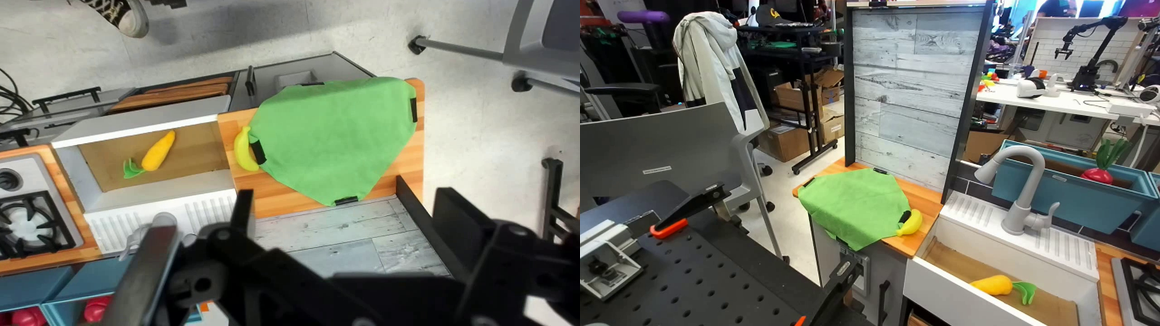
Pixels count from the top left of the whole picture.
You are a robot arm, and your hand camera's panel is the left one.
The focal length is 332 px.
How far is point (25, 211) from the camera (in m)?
0.665
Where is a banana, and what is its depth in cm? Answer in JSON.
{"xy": [242, 149], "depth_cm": 64.4}
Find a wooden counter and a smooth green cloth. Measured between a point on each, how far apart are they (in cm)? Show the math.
Wooden counter: at (281, 197), depth ≈ 71.7 cm
Smooth green cloth: at (335, 136), depth ≈ 67.1 cm
Offset across the image ≈ 17.0 cm
Depth offset = 71.7 - 67.1 = 4.6 cm
Distance = √(offset across the image² + depth offset²) = √(17.0² + 4.6²) = 17.6 cm
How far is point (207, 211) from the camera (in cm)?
71.5
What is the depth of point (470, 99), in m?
1.360
